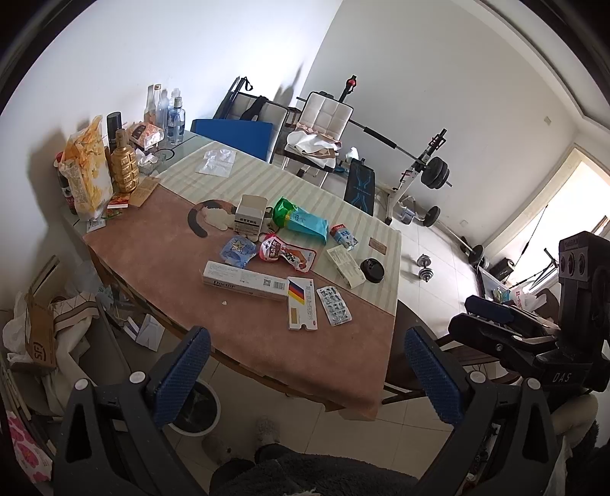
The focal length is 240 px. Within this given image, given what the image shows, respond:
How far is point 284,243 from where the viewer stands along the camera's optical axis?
0.651m

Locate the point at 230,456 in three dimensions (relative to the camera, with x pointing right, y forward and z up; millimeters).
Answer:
(-345, 746, -875)

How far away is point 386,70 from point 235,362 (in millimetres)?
2382

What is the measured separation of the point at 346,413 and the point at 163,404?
1.978 ft

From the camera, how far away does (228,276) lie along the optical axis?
0.500 m

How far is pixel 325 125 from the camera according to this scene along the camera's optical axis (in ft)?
5.338

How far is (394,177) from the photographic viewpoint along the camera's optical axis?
2296 mm

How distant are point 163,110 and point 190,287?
0.699m

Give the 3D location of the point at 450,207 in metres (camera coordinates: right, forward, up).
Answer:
(1.658, 2.325, 0.626)

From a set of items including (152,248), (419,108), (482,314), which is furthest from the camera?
(419,108)

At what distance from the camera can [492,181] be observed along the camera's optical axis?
1.878 metres

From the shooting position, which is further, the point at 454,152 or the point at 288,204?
the point at 454,152

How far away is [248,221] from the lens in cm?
58.5

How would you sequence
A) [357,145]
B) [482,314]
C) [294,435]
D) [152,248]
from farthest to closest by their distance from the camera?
[357,145], [294,435], [152,248], [482,314]

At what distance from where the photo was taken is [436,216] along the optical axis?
2339mm

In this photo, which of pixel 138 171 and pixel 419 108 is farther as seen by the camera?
pixel 419 108

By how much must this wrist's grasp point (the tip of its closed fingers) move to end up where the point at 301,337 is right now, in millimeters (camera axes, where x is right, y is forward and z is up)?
(-13, 389, -139)

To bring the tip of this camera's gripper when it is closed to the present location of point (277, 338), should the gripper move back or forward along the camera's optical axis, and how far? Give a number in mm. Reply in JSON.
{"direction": "forward", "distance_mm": 368}

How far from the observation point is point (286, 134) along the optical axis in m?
1.606

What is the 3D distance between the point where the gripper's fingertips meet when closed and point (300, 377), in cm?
40.4

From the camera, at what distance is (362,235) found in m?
0.811

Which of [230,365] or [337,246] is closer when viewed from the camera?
[230,365]

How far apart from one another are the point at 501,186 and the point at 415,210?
44.83 inches

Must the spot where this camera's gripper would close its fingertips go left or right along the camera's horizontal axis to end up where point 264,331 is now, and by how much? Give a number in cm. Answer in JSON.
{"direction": "left", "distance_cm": 9.5}

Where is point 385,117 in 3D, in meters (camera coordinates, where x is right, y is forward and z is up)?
(0.751, 1.863, 1.379)

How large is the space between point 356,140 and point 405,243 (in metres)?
1.141

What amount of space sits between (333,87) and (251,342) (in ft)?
7.451
